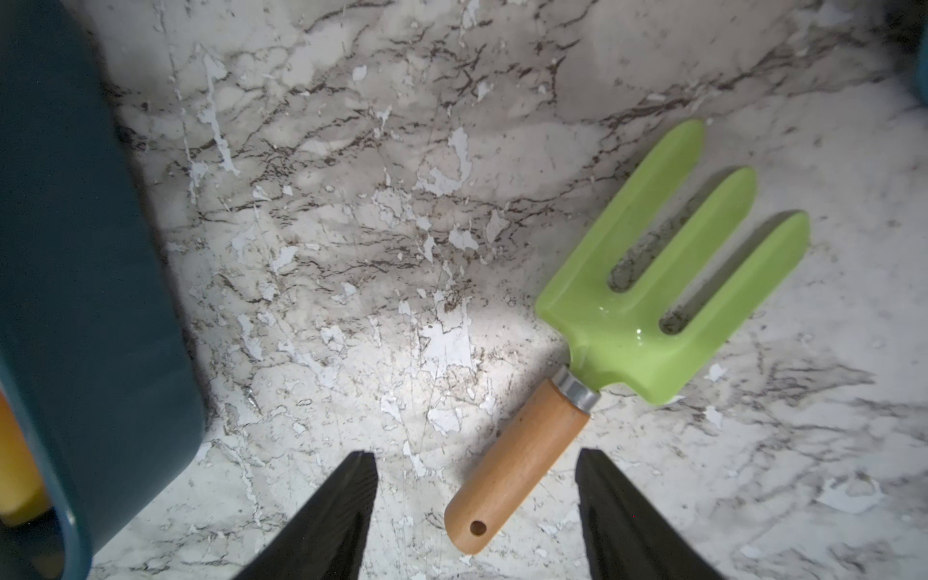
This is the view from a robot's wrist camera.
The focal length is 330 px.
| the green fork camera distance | 0.132 m. |
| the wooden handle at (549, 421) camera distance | 0.130 m. |
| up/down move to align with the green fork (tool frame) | 0.008 m up. |
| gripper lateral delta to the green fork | 0.063 m to the right. |
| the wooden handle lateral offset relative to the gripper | 0.033 m to the right. |
